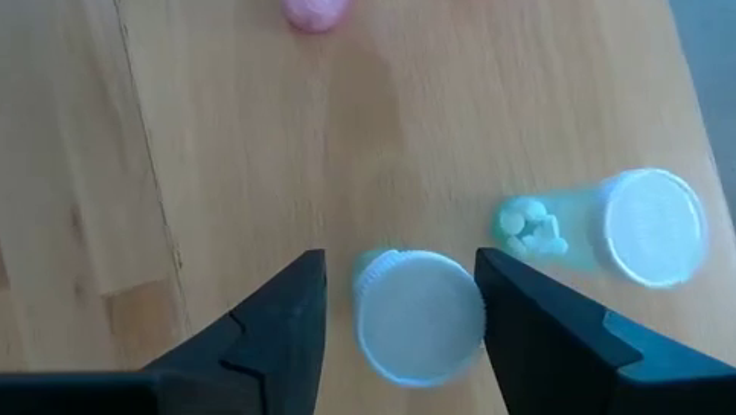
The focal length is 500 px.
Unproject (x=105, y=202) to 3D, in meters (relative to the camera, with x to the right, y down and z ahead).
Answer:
(-0.151, -0.003, 0.282)

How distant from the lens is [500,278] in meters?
0.092

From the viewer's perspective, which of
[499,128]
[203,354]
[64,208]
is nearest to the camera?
[203,354]

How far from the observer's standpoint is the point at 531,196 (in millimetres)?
169

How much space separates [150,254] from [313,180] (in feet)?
0.564

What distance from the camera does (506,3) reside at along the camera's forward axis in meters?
0.176

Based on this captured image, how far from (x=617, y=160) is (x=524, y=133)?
0.038 metres

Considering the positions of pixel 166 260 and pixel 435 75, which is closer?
pixel 435 75

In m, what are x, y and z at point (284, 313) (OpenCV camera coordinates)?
(-0.012, 0.016, 0.074)

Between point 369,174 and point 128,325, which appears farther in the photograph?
point 128,325

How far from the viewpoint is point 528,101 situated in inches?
6.90

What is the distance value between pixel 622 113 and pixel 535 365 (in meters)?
0.137

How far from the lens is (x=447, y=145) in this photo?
169 mm

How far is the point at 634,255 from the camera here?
0.357ft

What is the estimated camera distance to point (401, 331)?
9.6 cm

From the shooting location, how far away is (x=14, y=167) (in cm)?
27.3

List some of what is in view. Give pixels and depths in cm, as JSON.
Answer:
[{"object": "standing teal bottle", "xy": [418, 319], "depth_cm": 9.6}]

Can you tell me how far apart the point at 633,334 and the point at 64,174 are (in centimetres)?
29.9
